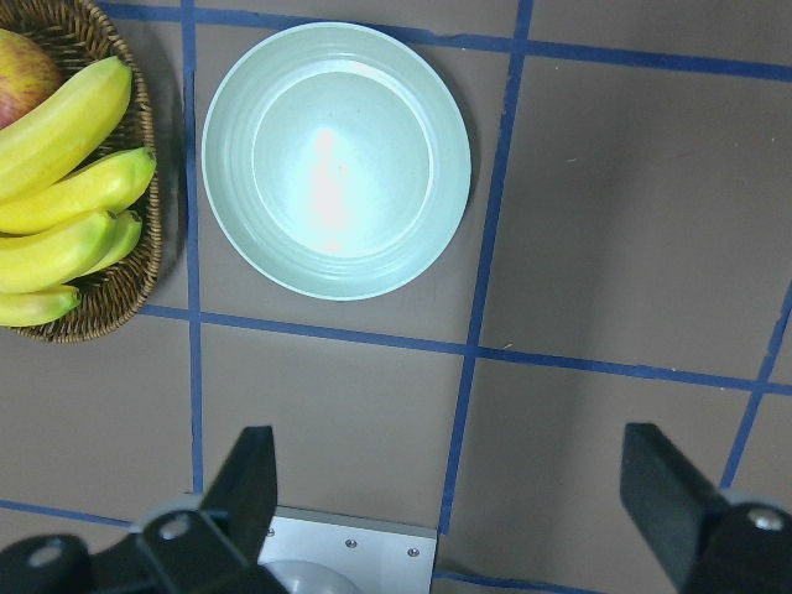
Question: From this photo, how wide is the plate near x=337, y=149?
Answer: Roughly 19.5 cm

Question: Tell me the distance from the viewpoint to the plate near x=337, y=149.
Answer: Roughly 43.0 cm

